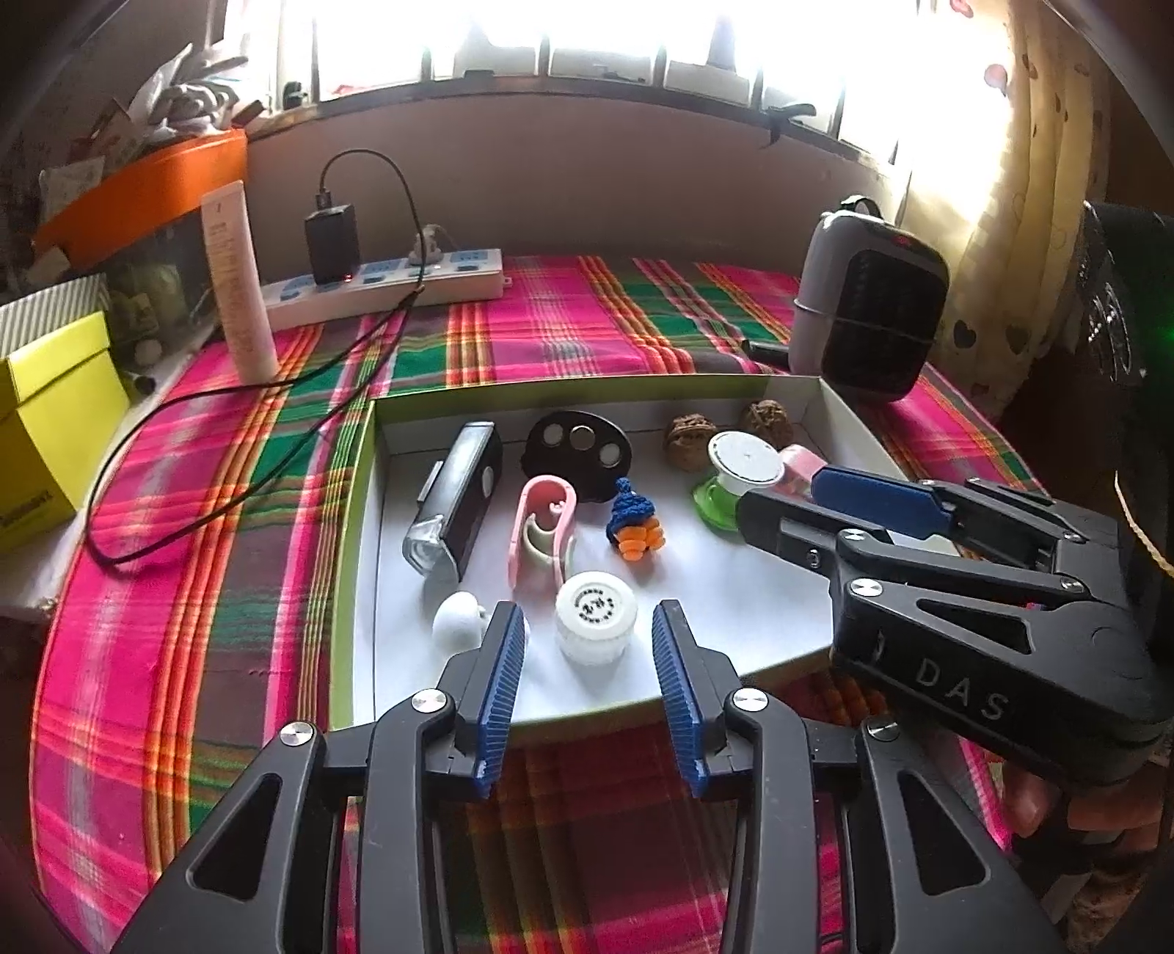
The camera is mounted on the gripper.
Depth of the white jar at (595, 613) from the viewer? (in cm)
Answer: It's 14.2 centimeters away.
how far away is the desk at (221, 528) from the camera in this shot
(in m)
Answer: It's about 0.169 meters away.
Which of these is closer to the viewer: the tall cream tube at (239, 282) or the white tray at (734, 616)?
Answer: The white tray, I think.
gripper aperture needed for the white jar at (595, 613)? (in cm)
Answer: 2.6 centimeters or so.
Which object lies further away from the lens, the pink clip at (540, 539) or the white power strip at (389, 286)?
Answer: The white power strip, by depth.
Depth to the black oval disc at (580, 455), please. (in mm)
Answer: Around 189 millimeters.
